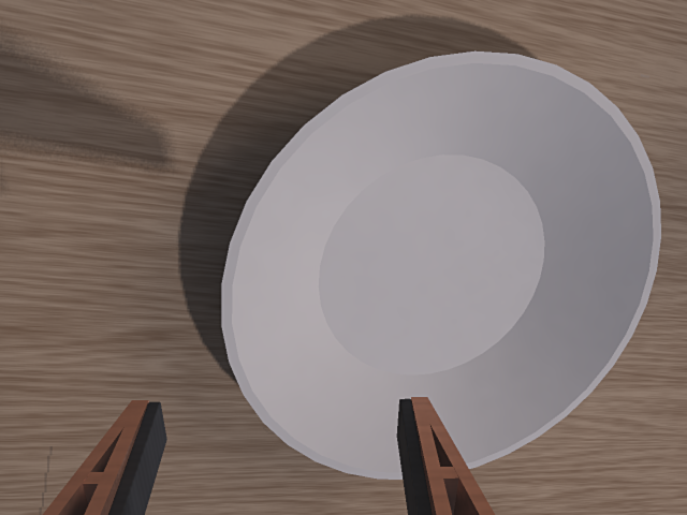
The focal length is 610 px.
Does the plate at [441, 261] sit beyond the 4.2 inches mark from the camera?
yes

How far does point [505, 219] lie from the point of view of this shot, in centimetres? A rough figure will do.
~20 centimetres

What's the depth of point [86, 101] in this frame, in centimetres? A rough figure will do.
~16 centimetres

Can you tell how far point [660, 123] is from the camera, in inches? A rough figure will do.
~8 inches

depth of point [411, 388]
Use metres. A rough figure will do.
~0.22 metres

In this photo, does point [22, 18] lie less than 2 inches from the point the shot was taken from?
no

